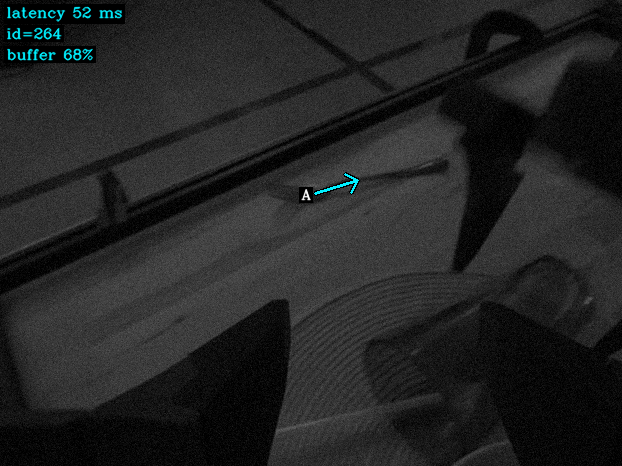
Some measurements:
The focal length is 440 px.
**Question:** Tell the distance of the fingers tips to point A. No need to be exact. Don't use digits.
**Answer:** three hundred eighty-three millimetres

